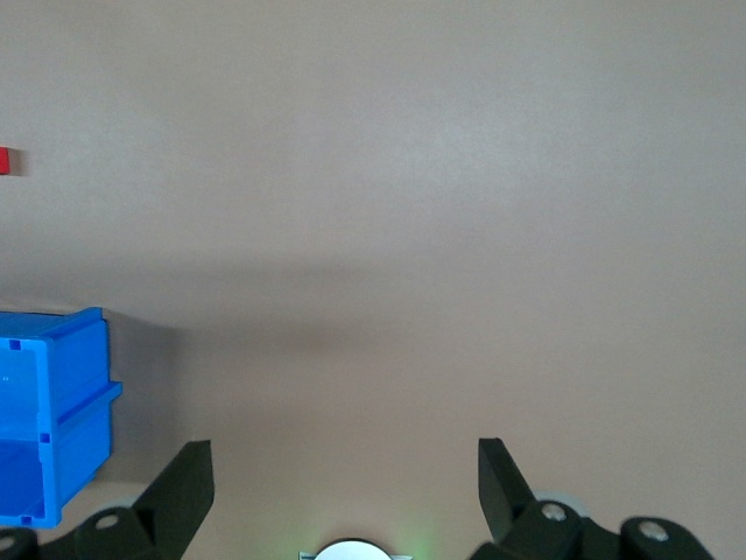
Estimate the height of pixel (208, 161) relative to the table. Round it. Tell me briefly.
Its height is 0 cm.
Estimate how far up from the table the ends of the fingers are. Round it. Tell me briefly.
The tips are 49 cm up.
